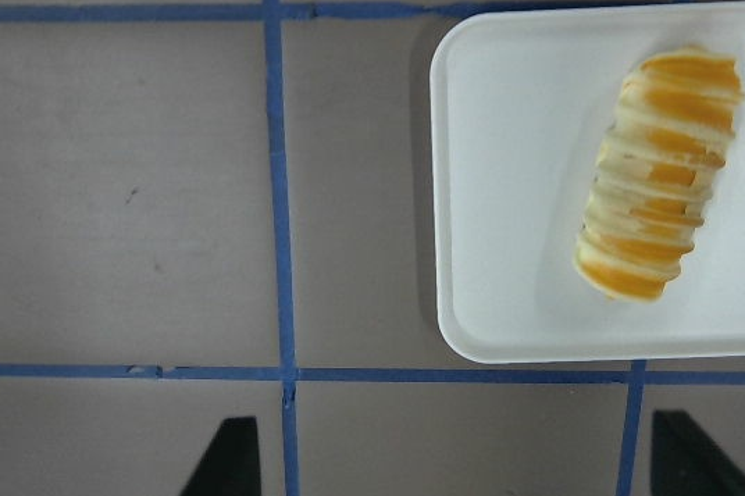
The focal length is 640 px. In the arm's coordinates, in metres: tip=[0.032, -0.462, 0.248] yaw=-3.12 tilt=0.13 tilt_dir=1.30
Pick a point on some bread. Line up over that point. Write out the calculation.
Bread: at (660, 156)
Spot straight below the gripper: (438, 202)
Error right in the picture ≈ 0.121 m
Error up in the picture ≈ 0.034 m
Picture right, in the arm's axes = (cos(yaw), sin(yaw)) = (cos(-3.12), sin(-3.12)) = (-1.000, -0.022)
Picture up, in the arm's axes = (-sin(yaw), cos(yaw)) = (0.022, -1.000)
Move = error right × picture right + error up × picture up = 0.121 × (-1.000, -0.022) + 0.034 × (0.022, -1.000) = (-0.120, -0.037) m
New position = tip + move = (0.032, -0.462) + (-0.120, -0.037) = (-0.088, -0.499) m
Distance to move = √((-0.120)² + (-0.037)²) = 0.126 m
Already lined up (within 0.02 m)? 0.126 ≥ 0.02, so no
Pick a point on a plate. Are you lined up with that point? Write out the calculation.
Plate: at (526, 84)
Spot straight below the gripper: (438, 202)
Error right in the picture ≈ 0.053 m
Error up in the picture ≈ 0.072 m
Picture right, in the arm's axes = (cos(yaw), sin(yaw)) = (cos(-3.12), sin(-3.12)) = (-1.000, -0.022)
Picture up, in the arm's axes = (-sin(yaw), cos(yaw)) = (0.022, -1.000)
Move = error right × picture right + error up × picture up = 0.053 × (-1.000, -0.022) + 0.072 × (0.022, -1.000) = (-0.051, -0.073) m
New position = tip + move = (0.032, -0.462) + (-0.051, -0.073) = (-0.019, -0.535) m
Distance to move = √((-0.051)² + (-0.073)²) = 0.089 m
Lined up (within 0.02 m)? 0.089 ≥ 0.02, so no
